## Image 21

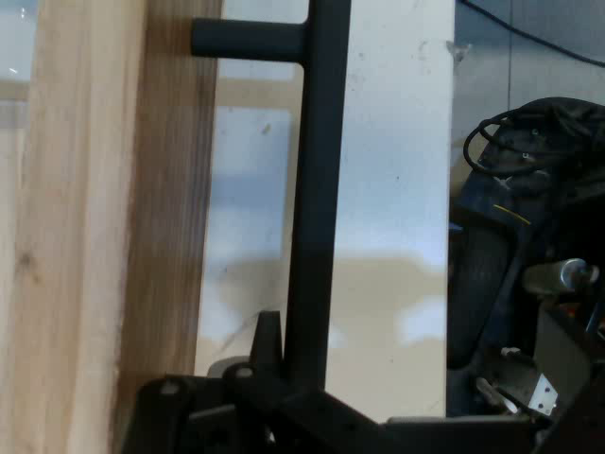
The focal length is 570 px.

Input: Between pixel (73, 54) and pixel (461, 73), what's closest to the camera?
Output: pixel (73, 54)
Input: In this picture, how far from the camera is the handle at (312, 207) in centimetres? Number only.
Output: 17.8
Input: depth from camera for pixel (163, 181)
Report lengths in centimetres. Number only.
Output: 18.7
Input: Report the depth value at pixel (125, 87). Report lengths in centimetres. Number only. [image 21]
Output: 15.8
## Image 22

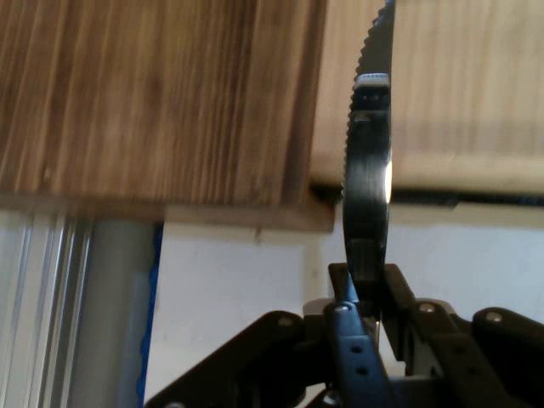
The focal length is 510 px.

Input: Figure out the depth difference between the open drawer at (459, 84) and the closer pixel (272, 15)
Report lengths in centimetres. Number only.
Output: 7.4
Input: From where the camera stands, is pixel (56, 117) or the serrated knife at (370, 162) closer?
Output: serrated knife at (370, 162)
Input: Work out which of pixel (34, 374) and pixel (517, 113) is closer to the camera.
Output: pixel (517, 113)
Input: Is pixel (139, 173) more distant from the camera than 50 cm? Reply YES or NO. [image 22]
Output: NO
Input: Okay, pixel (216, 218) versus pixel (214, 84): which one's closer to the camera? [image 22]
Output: pixel (214, 84)
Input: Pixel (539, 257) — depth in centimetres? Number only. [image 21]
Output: 65.9
